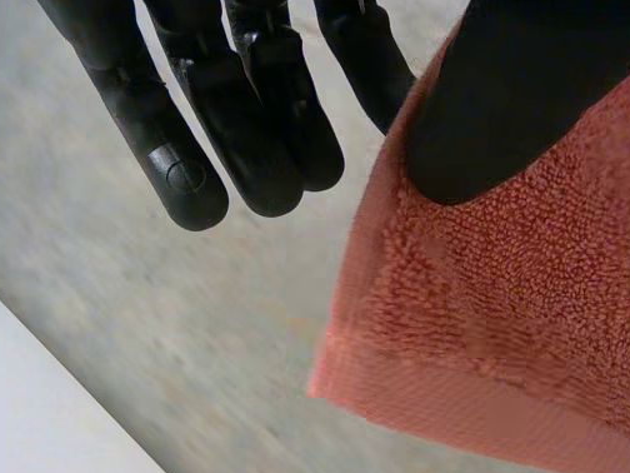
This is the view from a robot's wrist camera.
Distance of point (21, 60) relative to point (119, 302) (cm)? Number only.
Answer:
52.6
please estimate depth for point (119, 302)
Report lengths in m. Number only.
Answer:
0.657
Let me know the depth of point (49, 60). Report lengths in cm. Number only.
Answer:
84.7
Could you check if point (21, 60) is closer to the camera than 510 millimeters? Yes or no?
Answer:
no
